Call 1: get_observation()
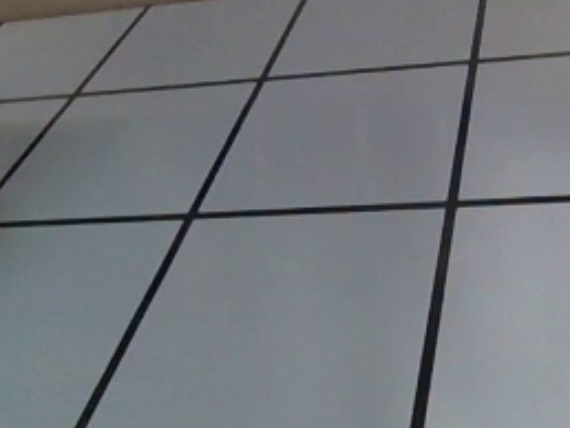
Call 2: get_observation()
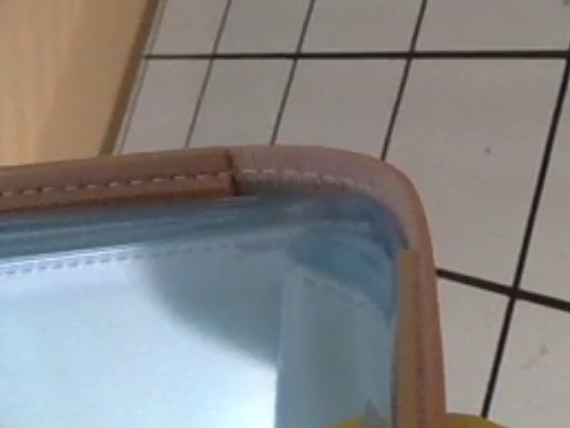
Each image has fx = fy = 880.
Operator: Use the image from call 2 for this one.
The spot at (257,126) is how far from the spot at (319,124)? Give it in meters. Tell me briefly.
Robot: ~0.062m
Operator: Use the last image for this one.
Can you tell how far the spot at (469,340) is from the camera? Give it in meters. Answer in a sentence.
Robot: I'd say 0.355m.
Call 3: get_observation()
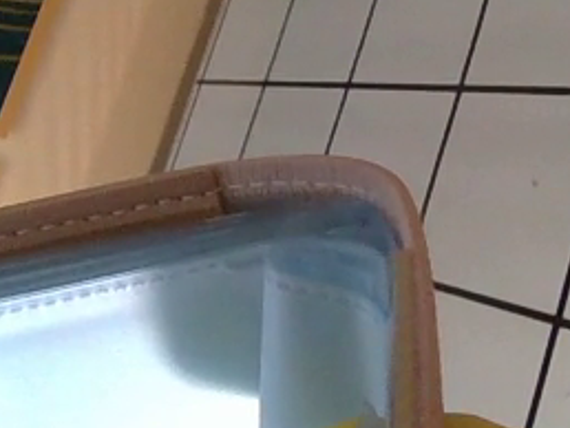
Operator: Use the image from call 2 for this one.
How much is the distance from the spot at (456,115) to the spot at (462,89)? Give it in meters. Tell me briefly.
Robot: About 0.013m, straight-line.
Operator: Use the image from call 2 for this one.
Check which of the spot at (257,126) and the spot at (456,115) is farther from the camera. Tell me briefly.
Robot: Looks like the spot at (257,126).
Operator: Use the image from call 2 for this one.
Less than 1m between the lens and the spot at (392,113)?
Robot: yep
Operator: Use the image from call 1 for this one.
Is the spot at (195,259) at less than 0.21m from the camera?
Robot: nope
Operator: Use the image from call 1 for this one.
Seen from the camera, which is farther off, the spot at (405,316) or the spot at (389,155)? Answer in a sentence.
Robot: The spot at (389,155) lies farther out.
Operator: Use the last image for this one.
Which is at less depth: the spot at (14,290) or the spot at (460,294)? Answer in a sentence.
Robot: That would be the spot at (14,290).
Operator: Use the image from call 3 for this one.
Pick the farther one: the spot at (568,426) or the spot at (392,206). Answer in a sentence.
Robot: The spot at (568,426) sits farther back.
